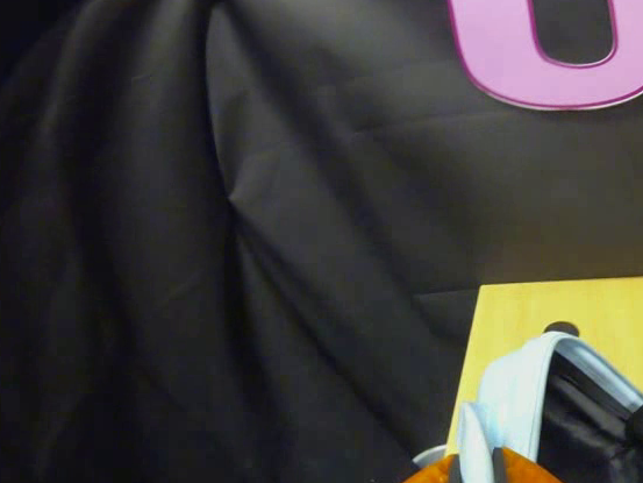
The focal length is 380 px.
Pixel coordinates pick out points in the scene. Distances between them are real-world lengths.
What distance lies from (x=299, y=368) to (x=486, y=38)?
2.278 feet

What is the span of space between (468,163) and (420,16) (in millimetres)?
265

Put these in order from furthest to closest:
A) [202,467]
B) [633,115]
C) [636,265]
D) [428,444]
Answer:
[428,444] > [202,467] > [636,265] > [633,115]

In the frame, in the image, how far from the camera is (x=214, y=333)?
0.61 metres

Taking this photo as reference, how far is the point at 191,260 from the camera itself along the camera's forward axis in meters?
0.60

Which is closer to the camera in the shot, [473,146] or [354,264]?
[473,146]

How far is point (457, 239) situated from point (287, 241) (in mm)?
299

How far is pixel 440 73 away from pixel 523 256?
362 mm

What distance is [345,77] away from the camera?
1.717 feet

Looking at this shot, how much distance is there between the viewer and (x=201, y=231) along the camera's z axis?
2.020 feet

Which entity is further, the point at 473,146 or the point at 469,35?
the point at 473,146

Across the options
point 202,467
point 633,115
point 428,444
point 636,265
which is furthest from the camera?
point 428,444

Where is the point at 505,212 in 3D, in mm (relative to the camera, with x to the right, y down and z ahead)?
(277, -57, 521)

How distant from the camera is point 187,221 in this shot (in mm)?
600

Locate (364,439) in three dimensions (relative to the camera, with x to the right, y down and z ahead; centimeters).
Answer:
(6.1, 50.0, 73.8)

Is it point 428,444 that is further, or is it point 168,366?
point 428,444

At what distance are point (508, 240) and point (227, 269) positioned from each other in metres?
0.48

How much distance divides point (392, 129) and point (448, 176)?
119 millimetres

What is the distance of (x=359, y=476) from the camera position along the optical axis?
0.72 meters

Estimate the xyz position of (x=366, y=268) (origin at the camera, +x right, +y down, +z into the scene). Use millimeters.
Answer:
(83, 56, 680)

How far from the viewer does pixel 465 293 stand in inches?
25.12

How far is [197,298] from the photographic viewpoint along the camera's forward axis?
60.3 centimetres

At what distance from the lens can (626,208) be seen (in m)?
0.41
